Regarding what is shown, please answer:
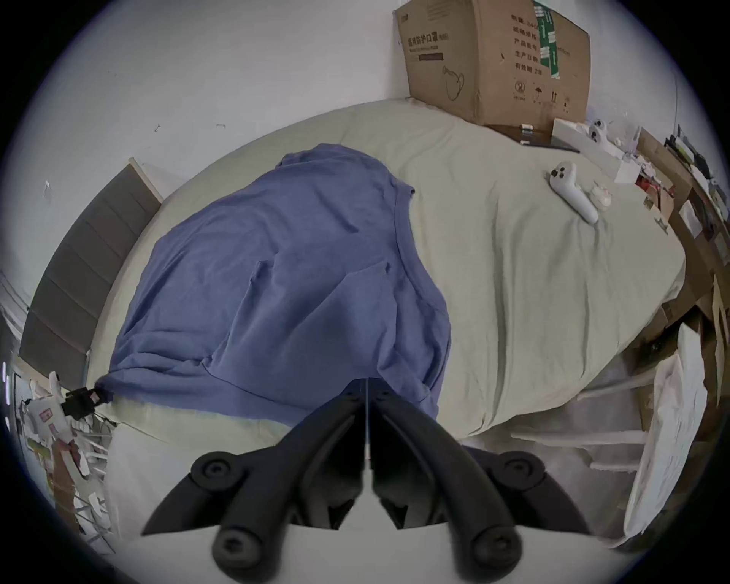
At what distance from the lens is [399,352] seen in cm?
16.2

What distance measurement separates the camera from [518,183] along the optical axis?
26.0cm

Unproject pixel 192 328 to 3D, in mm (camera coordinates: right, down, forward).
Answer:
(-234, 49, 230)

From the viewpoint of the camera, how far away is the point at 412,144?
1.223 feet

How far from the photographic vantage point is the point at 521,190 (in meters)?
0.250

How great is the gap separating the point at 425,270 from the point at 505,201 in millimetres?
177

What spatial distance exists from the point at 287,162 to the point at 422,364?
1.480 feet

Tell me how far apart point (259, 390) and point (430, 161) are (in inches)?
15.91

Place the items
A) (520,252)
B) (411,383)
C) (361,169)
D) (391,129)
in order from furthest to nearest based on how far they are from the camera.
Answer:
(391,129) > (361,169) > (520,252) > (411,383)

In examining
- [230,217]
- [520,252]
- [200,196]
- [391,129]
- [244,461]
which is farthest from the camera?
[200,196]

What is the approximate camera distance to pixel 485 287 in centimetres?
18.3

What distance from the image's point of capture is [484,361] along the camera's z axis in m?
0.151

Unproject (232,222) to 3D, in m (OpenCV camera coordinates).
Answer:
(-0.252, -0.132, 0.346)

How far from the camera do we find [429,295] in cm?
18.7

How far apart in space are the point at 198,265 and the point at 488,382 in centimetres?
43.8

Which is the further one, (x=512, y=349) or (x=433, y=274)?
(x=433, y=274)

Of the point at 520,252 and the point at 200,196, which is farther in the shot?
the point at 200,196

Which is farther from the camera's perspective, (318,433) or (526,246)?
(526,246)

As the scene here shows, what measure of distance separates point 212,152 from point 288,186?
94.3 cm

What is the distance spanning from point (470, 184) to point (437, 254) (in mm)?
155

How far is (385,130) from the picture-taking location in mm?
448

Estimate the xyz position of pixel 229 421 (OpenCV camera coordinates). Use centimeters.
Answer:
(-13.4, 12.8, 16.1)

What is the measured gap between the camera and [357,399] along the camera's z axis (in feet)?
0.279
